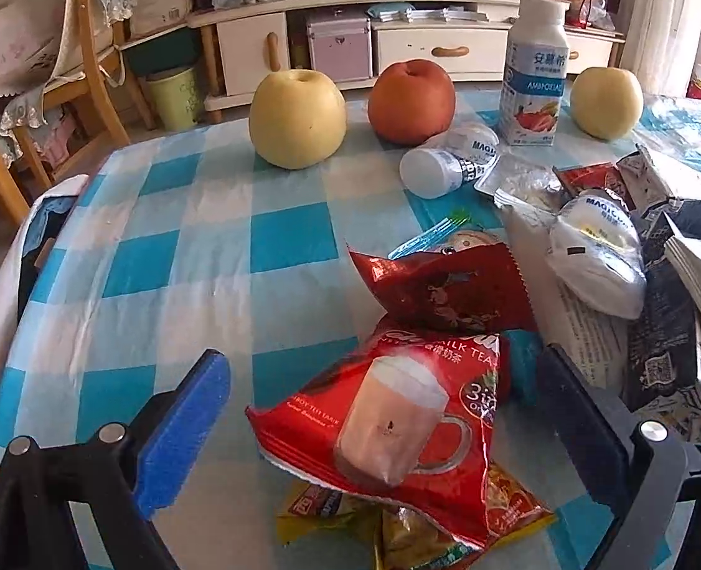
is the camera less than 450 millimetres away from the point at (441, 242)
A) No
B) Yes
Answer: B
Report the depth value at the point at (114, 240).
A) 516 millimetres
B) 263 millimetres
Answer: B
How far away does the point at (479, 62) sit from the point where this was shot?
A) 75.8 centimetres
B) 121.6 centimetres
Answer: B
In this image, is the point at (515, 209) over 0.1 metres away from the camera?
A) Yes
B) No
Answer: A
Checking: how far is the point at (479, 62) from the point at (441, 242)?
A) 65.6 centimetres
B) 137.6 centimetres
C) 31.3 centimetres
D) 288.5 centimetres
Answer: B
